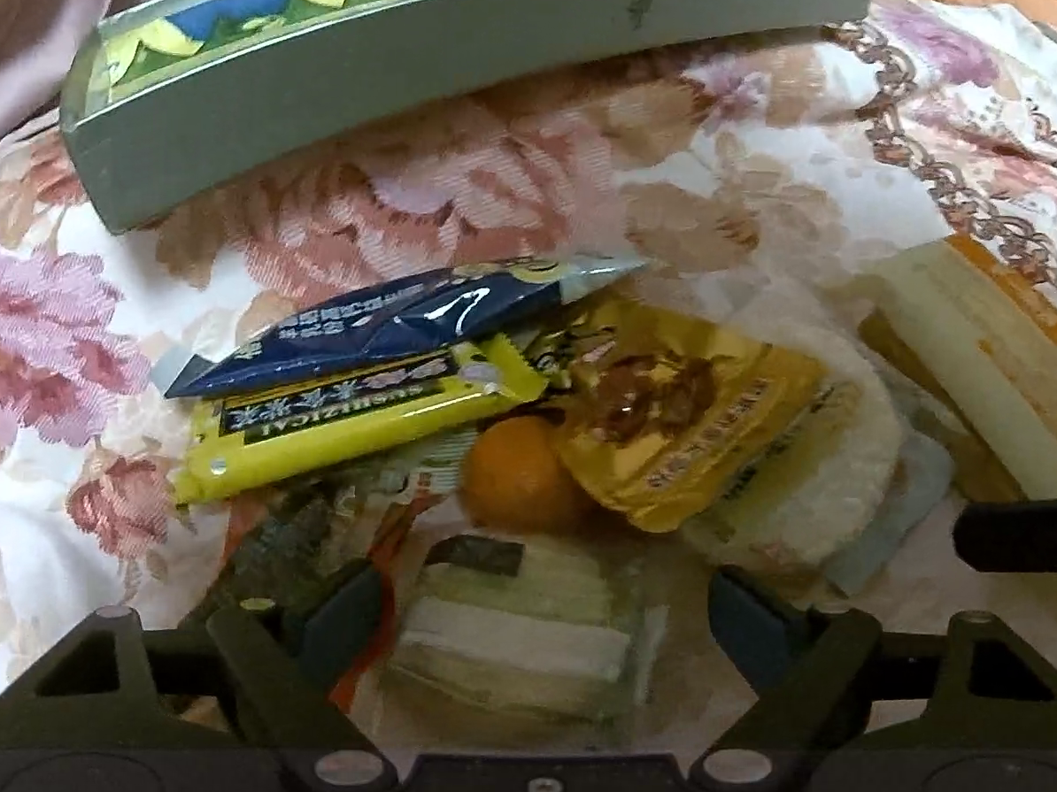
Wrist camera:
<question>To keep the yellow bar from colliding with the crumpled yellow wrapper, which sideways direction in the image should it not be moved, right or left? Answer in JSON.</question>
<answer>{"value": "right"}</answer>
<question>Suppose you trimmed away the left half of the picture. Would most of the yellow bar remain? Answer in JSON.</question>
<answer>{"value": "no"}</answer>
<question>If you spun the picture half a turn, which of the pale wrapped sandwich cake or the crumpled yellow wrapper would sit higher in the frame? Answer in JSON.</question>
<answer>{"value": "the pale wrapped sandwich cake"}</answer>
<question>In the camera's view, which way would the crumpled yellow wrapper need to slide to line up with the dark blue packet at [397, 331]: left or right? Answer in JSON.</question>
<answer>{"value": "left"}</answer>
